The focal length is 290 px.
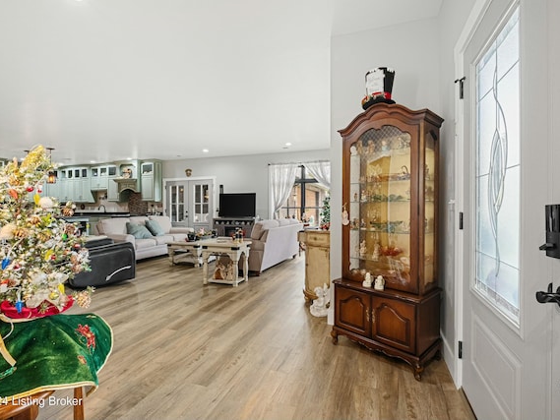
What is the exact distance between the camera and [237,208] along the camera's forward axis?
850 centimetres

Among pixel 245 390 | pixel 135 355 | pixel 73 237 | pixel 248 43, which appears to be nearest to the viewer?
pixel 73 237

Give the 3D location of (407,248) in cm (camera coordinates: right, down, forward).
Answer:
(94, 28, 213)

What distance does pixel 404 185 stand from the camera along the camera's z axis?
216 centimetres

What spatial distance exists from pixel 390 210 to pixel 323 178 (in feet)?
18.4

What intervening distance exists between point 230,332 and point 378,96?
2415 mm

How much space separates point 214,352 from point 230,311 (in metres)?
0.94

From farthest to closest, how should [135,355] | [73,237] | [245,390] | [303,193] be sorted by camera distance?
[303,193]
[135,355]
[245,390]
[73,237]

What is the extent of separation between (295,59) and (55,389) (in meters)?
3.25

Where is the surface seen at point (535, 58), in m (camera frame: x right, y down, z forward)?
(0.90, -0.53, 1.01)

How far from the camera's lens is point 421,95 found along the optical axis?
8.21ft

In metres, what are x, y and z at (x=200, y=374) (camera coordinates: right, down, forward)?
(-0.56, 1.15, 2.08)

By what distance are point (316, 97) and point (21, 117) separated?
500cm

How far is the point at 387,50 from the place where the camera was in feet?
8.65

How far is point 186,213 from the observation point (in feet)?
31.1

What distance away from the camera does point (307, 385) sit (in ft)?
6.33

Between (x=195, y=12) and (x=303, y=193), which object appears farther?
(x=303, y=193)

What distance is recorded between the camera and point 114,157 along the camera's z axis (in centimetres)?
921

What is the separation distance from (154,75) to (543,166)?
3790 mm

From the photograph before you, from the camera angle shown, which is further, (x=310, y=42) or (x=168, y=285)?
(x=168, y=285)

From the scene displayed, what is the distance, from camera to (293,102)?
447 centimetres

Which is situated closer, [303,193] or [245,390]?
[245,390]

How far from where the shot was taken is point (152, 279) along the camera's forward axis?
4.77m
